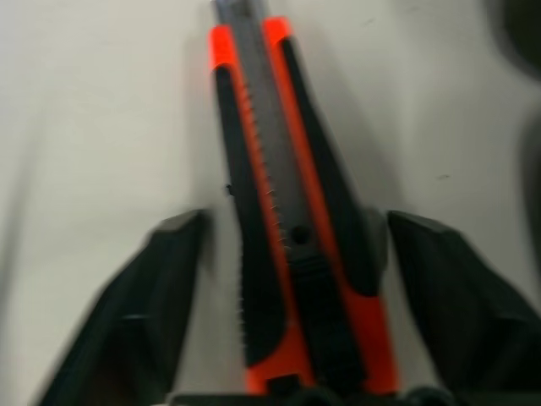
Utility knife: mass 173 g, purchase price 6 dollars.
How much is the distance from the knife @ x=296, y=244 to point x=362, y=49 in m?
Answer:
about 0.076 m
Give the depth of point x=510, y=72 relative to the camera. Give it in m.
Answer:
about 0.112 m
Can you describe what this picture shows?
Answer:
An orange and black utility knife lies on a pale surface between the two dark fingers of a gripper, in a slightly blurry close-up.
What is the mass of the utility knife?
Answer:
The utility knife has a mass of 173 g.
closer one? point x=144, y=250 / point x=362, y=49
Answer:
point x=144, y=250
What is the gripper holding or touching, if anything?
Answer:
Nothing clearly; its fingers are on either side of a utility knife
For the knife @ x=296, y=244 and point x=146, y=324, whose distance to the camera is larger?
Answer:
the knife @ x=296, y=244
